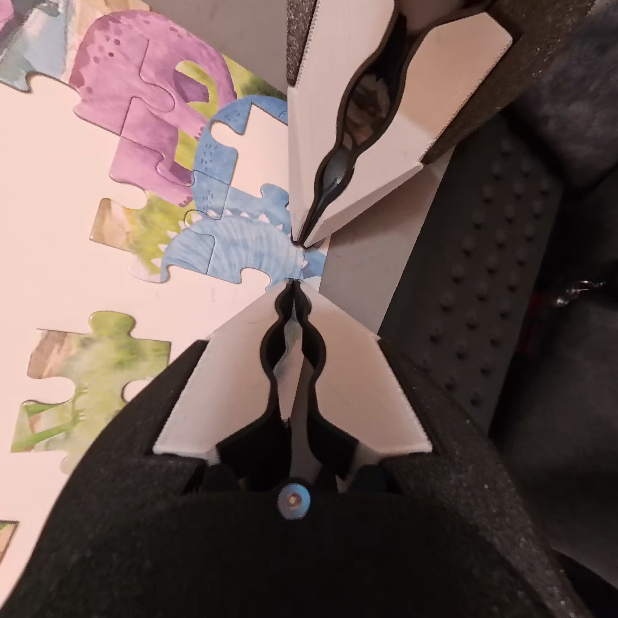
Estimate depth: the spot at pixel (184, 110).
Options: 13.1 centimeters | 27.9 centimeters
13.1 centimeters
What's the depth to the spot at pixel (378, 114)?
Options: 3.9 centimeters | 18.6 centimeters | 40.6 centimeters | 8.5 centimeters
18.6 centimeters
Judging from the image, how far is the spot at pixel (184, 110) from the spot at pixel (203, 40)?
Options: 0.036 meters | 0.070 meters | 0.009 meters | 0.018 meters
0.036 meters
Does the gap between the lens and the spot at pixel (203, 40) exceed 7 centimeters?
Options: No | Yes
Yes
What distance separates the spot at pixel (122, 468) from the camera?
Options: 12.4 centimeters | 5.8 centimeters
5.8 centimeters
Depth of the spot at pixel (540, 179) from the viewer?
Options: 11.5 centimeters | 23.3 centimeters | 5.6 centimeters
23.3 centimeters
